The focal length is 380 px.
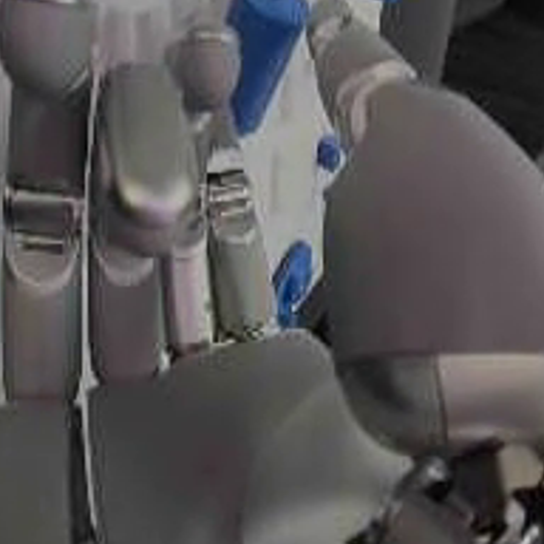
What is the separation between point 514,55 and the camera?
1.811 m

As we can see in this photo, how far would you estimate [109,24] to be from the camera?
12.4 centimetres

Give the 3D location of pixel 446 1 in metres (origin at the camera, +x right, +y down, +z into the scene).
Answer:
(0.305, -0.352, 0.532)

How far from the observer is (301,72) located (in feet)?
0.797

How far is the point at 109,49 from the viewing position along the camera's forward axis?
12.9 centimetres

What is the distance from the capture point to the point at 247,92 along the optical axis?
16.5 cm

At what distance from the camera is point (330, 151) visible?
0.312 meters

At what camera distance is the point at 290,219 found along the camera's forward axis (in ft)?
1.083

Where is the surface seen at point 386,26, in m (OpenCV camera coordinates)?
(0.124, -0.201, 0.350)

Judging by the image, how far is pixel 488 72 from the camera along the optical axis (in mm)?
1701

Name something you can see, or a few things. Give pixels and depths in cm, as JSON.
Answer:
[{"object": "short blue peg", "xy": [264, 38], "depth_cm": 14.7}]
